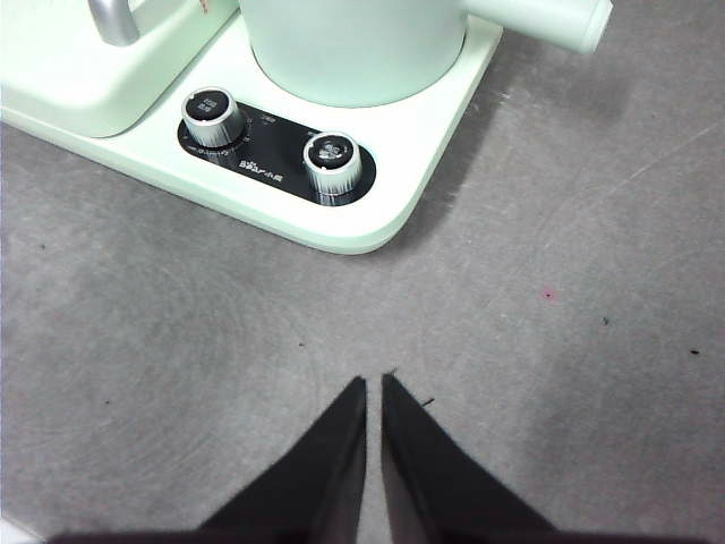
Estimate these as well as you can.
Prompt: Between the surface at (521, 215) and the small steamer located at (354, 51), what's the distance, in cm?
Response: 15.9 centimetres.

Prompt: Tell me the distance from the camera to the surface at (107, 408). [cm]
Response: 30.6 centimetres.

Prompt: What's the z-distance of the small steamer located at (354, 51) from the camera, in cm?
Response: 29.8 centimetres.

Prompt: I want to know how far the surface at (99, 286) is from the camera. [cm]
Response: 34.5 centimetres.

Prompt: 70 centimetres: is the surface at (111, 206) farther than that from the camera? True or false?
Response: False.

